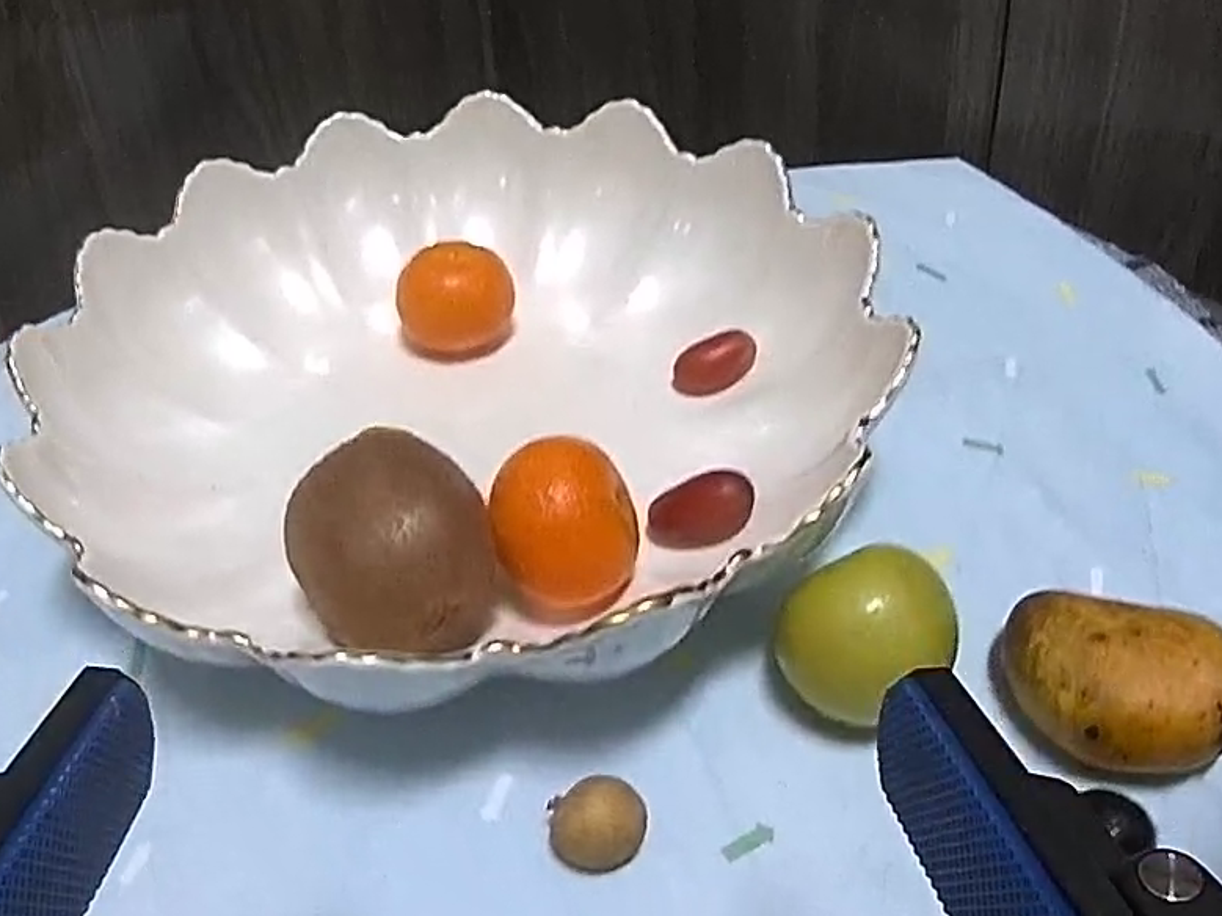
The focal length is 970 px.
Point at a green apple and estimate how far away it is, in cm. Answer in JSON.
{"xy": [869, 615], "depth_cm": 21.7}
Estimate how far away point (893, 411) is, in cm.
33.0
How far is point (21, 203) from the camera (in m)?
0.47
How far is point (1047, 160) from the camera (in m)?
0.47
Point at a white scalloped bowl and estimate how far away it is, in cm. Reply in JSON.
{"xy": [215, 353], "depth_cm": 35.2}
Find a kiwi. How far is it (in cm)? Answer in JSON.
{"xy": [381, 523], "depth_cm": 22.8}
